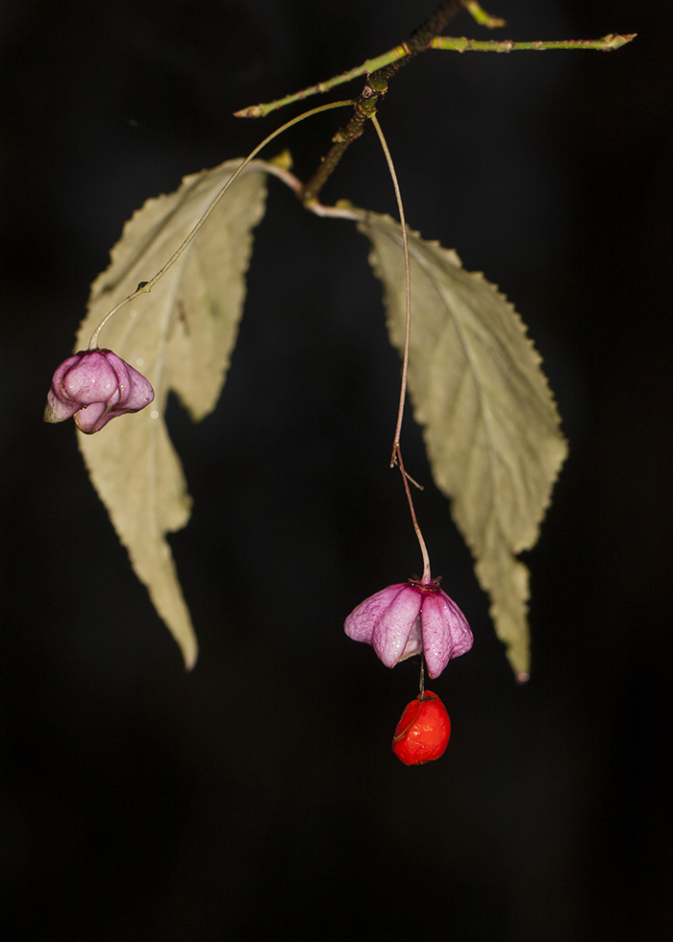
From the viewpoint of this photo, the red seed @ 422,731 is 10.2 cm away.
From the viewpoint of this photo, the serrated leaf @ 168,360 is 13.0 cm away.
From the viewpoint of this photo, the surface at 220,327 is 13.1 cm away.
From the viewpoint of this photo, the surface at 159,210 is 11.9 cm away.
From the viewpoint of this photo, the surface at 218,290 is 12.8 cm away.
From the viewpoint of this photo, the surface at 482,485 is 12.9 cm away.
